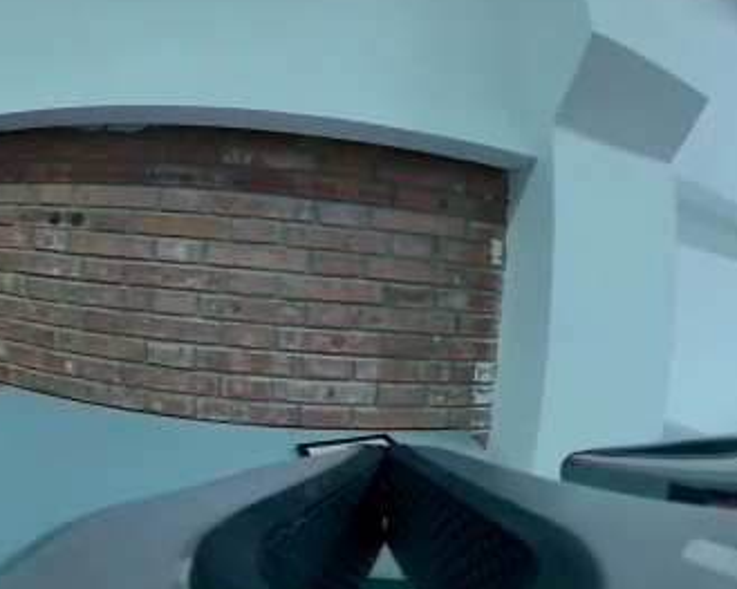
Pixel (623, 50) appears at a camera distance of 48 cm.
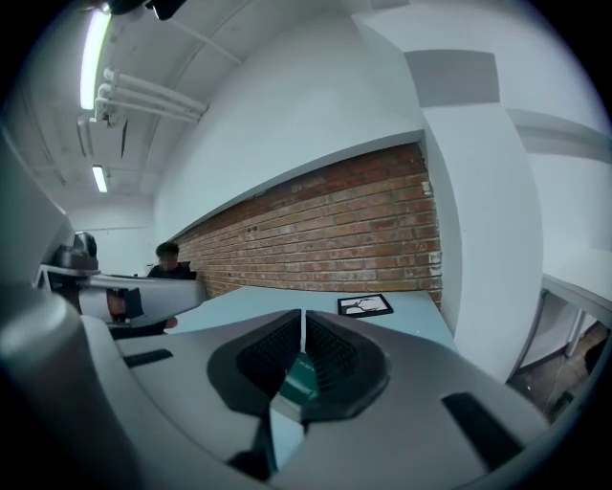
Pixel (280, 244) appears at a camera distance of 92 cm.
